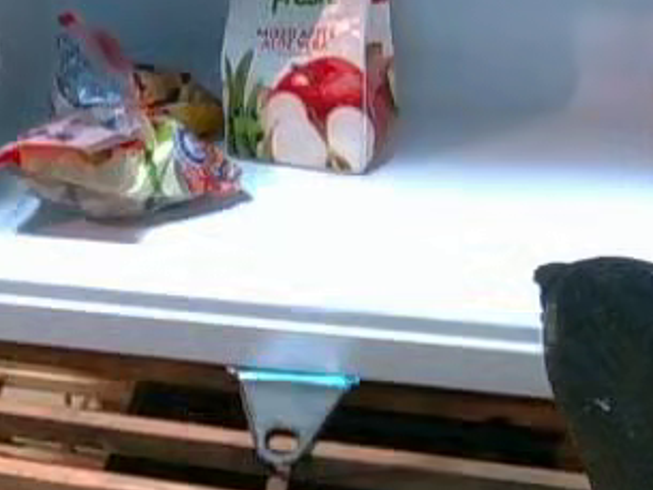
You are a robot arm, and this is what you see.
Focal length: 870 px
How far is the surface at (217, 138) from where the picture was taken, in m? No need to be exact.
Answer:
approx. 0.41 metres
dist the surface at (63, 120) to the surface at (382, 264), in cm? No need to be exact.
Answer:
approx. 15 centimetres
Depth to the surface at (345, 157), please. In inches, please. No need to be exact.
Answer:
approx. 15 inches
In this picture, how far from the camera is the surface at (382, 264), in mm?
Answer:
approx. 342 millimetres
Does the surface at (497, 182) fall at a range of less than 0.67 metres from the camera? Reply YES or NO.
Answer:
YES
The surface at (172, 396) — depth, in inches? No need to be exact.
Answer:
approx. 14 inches
